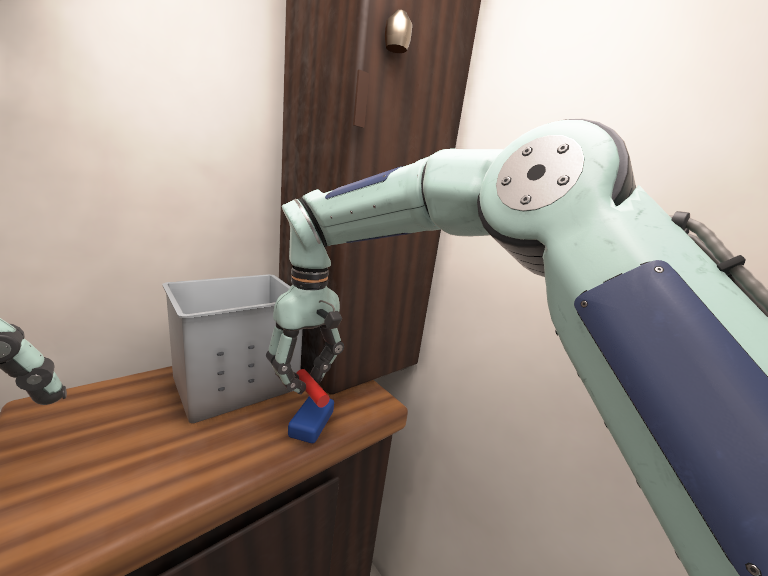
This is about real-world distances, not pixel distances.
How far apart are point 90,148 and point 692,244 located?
3.115ft

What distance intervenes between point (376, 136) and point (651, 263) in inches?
20.37

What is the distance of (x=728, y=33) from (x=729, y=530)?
58.0 cm

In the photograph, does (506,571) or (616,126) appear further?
(506,571)

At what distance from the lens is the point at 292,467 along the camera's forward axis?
0.545 m

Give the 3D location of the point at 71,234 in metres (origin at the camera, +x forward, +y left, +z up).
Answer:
(0.684, 0.662, 0.113)

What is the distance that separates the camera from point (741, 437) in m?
0.133

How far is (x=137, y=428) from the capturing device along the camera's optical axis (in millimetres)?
573

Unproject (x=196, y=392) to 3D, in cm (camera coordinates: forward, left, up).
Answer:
(58.2, 33.8, -18.8)

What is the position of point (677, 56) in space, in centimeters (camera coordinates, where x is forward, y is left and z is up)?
(44.2, -40.2, 31.7)

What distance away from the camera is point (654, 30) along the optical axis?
0.457m

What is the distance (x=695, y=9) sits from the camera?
1.394 ft

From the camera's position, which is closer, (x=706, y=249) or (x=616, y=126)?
(x=706, y=249)

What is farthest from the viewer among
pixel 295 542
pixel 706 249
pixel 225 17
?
pixel 225 17

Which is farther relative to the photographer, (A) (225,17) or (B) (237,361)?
(A) (225,17)

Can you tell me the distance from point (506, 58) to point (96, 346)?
109.9 cm

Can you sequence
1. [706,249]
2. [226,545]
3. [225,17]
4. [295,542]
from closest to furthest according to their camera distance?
[706,249], [226,545], [295,542], [225,17]

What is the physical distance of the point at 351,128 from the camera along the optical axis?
55.9 centimetres

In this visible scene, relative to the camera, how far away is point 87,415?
58.7cm

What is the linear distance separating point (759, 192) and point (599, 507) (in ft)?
1.791

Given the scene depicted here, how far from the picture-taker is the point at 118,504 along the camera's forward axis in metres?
0.446

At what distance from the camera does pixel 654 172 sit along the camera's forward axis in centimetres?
47.3

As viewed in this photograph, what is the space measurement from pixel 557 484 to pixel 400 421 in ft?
1.067
